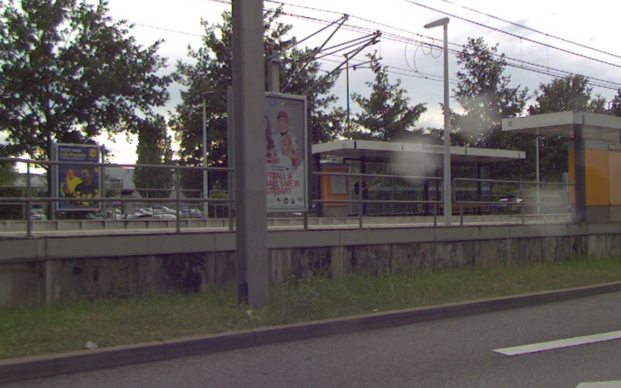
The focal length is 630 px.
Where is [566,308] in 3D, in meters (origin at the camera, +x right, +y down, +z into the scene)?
(3.51, 1.51, 8.70)

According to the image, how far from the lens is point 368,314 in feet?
24.6

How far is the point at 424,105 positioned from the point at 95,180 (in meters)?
29.6

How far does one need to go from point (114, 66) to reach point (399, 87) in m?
21.9

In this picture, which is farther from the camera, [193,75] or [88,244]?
[193,75]

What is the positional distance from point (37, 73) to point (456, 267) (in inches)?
930

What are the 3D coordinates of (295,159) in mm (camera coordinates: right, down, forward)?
(-251, -546, 10339)

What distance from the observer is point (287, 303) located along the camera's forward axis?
24.2 feet

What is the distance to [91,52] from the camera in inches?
1114

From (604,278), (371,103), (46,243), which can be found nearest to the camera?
(46,243)

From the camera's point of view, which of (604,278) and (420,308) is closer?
(420,308)

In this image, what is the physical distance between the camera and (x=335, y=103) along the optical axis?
3766cm

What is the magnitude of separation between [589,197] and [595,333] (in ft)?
31.8

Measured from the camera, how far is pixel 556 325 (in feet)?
24.6

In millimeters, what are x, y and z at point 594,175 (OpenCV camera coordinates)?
(7129, -457, 16020)

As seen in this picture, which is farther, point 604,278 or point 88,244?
point 604,278

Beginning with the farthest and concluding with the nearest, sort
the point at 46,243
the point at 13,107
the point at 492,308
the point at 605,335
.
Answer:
the point at 13,107
the point at 492,308
the point at 46,243
the point at 605,335

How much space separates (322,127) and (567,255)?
2476 centimetres

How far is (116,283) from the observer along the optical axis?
8.25m

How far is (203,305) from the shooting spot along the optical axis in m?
7.18

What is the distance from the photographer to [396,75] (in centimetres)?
4560

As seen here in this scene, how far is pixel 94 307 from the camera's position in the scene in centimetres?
684

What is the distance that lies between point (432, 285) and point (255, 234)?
10.1 feet
